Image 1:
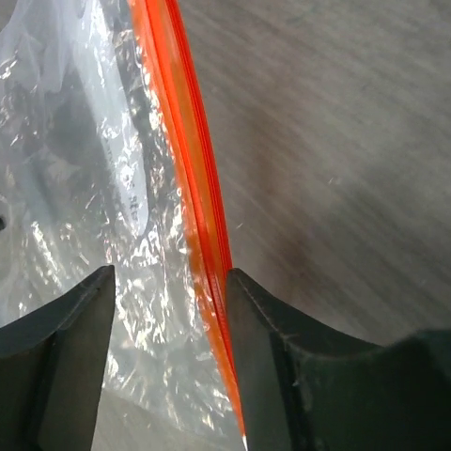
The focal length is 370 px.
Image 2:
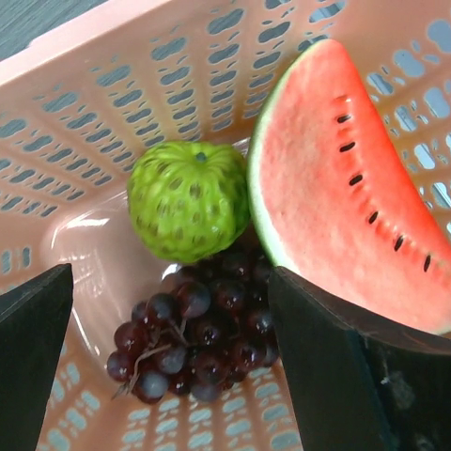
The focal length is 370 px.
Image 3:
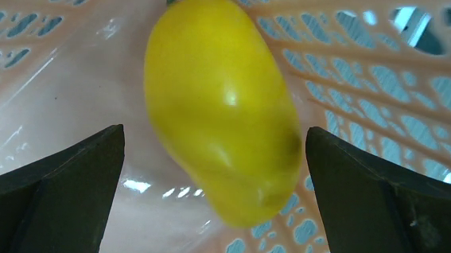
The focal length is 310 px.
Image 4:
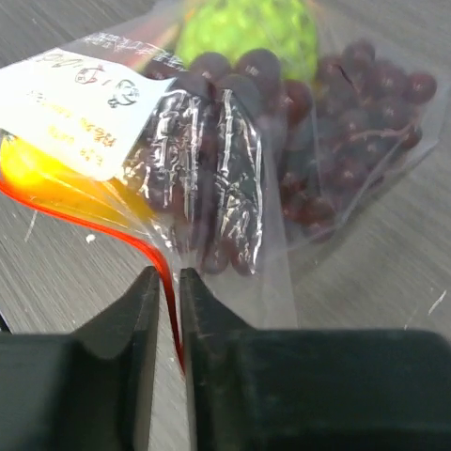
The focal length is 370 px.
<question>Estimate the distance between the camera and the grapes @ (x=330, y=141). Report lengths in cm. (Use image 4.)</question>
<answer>23.9</answer>
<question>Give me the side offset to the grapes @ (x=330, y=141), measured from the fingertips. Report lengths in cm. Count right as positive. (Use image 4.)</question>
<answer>10.4</answer>
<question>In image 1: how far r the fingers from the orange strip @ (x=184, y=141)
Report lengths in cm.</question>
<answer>5.3</answer>
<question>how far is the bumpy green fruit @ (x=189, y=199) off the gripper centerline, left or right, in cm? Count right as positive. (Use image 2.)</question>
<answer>1.0</answer>
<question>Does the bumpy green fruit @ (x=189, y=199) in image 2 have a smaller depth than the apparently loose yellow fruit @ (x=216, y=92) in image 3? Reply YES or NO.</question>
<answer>NO.</answer>
